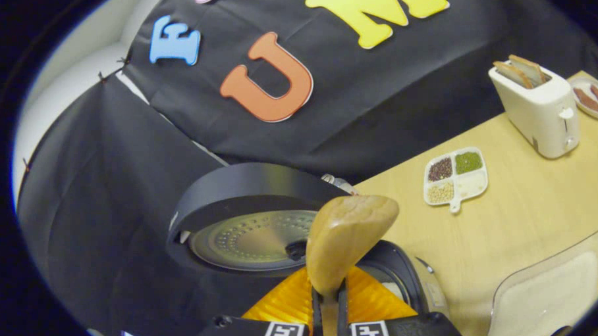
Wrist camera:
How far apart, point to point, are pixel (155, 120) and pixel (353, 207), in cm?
86.9 centimetres

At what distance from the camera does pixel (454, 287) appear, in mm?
232 millimetres

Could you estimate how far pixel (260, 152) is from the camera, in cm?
76.5 centimetres

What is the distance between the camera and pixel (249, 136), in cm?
74.7 centimetres

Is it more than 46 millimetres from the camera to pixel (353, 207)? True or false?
true

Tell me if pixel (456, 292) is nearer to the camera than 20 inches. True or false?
true

